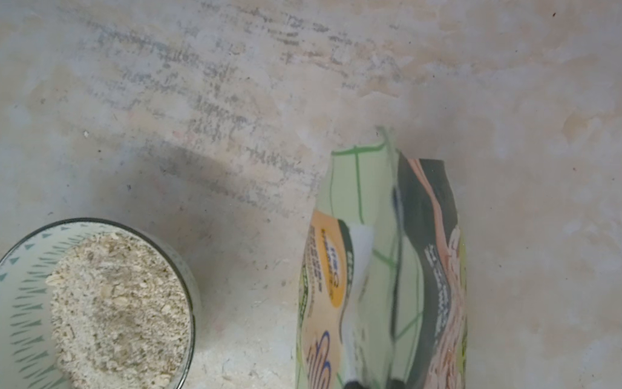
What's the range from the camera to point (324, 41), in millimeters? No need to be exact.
278 mm
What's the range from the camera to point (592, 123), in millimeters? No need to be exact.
247 mm
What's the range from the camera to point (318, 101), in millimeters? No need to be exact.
282 mm
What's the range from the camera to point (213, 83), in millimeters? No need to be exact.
294 mm
